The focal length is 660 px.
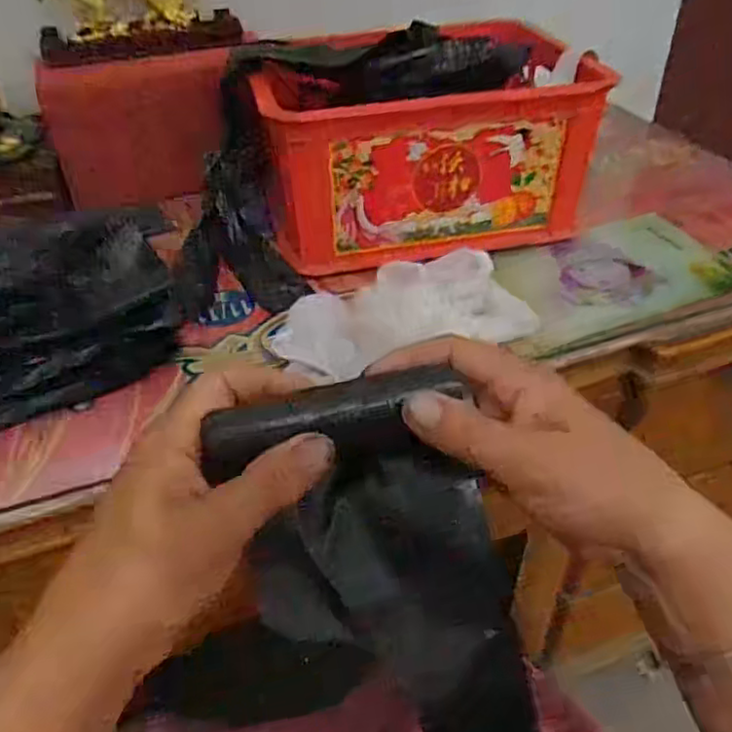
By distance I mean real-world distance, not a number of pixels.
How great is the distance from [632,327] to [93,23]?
1.996 feet

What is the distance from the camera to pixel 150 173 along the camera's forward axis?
2.274 feet

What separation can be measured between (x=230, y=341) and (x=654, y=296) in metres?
0.373

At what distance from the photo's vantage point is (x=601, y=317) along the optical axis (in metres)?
0.566

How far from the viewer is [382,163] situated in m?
0.561

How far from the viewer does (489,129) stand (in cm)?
56.2

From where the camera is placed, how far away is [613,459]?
10.52 inches

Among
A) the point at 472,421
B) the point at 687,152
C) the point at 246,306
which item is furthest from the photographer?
the point at 687,152

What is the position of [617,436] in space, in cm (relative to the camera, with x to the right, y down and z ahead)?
(10.4, 2.9, 27.1)

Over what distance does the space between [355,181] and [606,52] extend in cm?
72.7

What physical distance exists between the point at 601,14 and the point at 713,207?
1.623ft

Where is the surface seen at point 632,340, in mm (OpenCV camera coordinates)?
(223, -22, 550)

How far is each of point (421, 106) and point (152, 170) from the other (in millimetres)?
309

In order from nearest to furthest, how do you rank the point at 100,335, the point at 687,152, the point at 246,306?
1. the point at 100,335
2. the point at 246,306
3. the point at 687,152

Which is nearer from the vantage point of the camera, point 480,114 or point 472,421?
point 472,421

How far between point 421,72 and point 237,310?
29.1 centimetres

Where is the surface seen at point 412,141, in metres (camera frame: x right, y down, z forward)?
(0.039, -0.190, 0.556)

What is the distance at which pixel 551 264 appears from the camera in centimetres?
62.2

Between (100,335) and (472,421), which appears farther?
(100,335)

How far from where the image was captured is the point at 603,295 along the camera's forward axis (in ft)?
1.931

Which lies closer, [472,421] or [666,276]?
[472,421]

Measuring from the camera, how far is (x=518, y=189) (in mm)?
608

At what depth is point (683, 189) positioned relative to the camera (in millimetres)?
745
